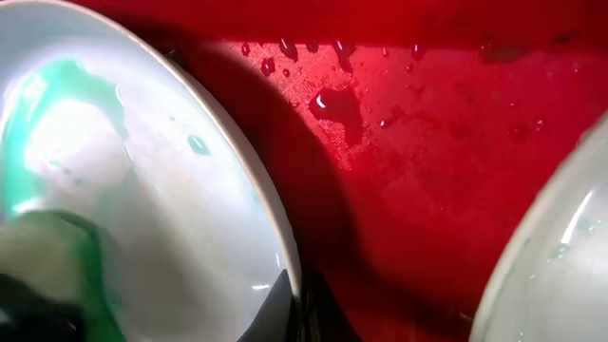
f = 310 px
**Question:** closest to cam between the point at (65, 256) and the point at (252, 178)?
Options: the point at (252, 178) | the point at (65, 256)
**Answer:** the point at (252, 178)

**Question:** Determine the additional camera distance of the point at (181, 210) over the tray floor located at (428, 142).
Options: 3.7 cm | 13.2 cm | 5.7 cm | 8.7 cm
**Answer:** 3.7 cm

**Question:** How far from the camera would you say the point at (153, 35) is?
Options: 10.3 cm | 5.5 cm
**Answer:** 10.3 cm

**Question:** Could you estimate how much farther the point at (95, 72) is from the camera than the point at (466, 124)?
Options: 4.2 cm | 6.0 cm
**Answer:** 4.2 cm

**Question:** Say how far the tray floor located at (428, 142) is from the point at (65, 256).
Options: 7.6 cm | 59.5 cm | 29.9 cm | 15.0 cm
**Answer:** 15.0 cm

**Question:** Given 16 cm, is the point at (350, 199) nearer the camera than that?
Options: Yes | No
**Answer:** Yes

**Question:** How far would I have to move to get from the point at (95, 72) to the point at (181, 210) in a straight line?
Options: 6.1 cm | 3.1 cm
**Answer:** 6.1 cm

